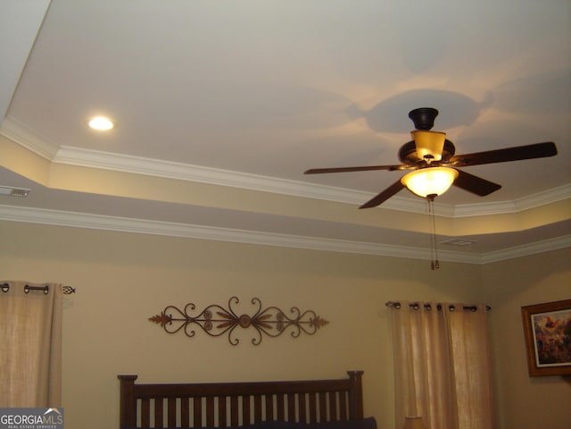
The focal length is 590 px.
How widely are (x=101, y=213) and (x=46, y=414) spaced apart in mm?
1253

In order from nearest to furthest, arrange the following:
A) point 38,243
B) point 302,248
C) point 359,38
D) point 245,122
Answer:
point 359,38
point 245,122
point 38,243
point 302,248

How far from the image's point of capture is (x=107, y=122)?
3031 millimetres

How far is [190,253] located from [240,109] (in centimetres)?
156

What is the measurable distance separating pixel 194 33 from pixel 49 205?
1858mm

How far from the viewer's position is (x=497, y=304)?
208 inches

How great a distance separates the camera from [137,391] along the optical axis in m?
3.70

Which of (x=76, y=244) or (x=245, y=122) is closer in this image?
(x=245, y=122)

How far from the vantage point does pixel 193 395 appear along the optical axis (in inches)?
152

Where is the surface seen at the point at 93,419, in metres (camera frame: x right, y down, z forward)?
(-1.18, 1.26, 3.61)

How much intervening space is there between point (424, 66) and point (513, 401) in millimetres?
3577

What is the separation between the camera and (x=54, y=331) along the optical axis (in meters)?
3.56

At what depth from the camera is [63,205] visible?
3637 millimetres

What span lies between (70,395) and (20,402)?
0.28 m

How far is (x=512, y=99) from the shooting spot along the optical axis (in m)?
2.87

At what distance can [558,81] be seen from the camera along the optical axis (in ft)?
8.89

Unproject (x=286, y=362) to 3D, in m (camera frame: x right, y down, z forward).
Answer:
(0.01, 1.10, 4.34)

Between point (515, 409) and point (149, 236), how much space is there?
3.39 m

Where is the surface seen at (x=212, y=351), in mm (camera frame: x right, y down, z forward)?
(-508, 957, 4090)

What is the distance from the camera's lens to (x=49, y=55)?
2.41 meters

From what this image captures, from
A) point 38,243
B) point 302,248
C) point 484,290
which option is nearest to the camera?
point 38,243

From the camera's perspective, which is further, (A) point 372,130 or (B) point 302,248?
(B) point 302,248
